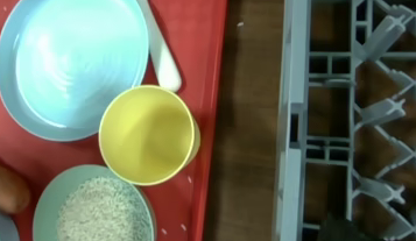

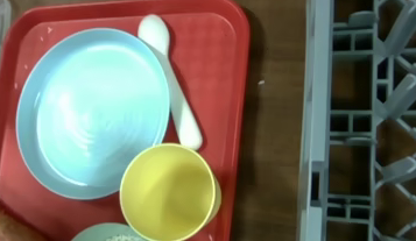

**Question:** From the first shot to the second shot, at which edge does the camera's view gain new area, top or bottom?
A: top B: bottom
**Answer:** A

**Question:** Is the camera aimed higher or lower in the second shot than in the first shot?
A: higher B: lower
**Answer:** A

